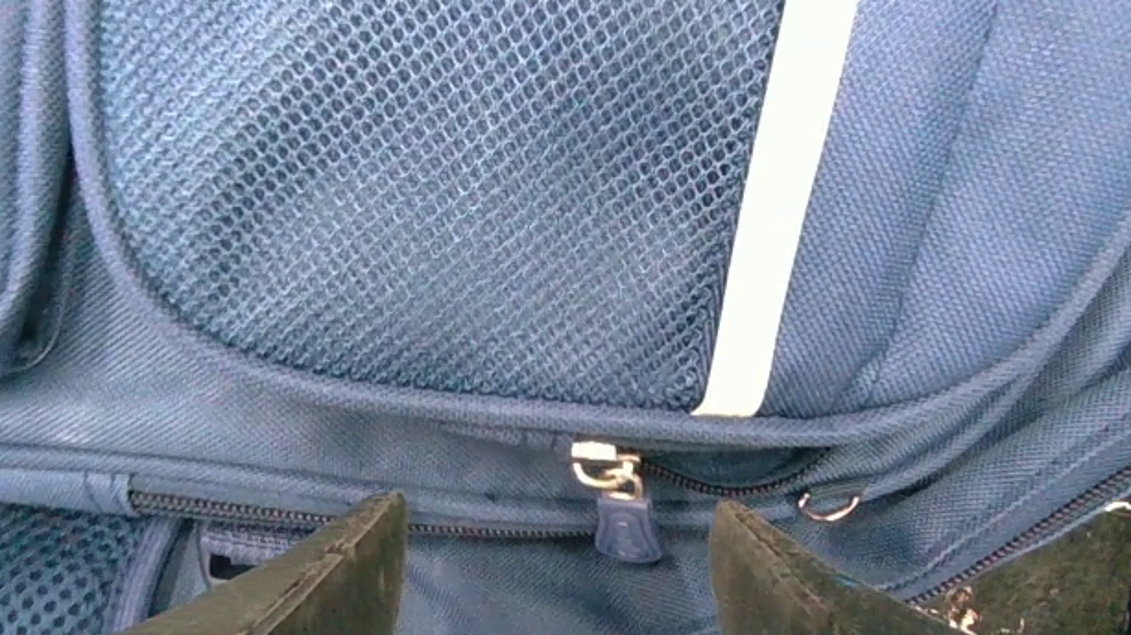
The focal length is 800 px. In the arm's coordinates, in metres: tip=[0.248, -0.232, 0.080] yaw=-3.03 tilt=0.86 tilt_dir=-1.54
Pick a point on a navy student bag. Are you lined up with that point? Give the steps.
Navy student bag: pixel (578, 251)
Going straight down, the gripper lands at: (550, 505)
Error right in the picture ≈ 0.002 m
Error up in the picture ≈ 0.044 m
Picture right, in the arm's axes = (cos(yaw), sin(yaw)) = (cos(-3.03), sin(-3.03)) = (-0.994, -0.111)
Picture up, in the arm's axes = (-sin(yaw), cos(yaw)) = (0.111, -0.994)
Move = error right × picture right + error up × picture up = 0.002 × (-0.994, -0.111) + 0.044 × (0.111, -0.994) = (0.003, -0.044) m
Target = tip + move = (0.248, -0.232) + (0.003, -0.044) = (0.251, -0.276) m
Length of the move = √(0.003² + (-0.044)²) = 0.044 m
Lined up (within 0.02 m)? 0.044 ≥ 0.02, so no
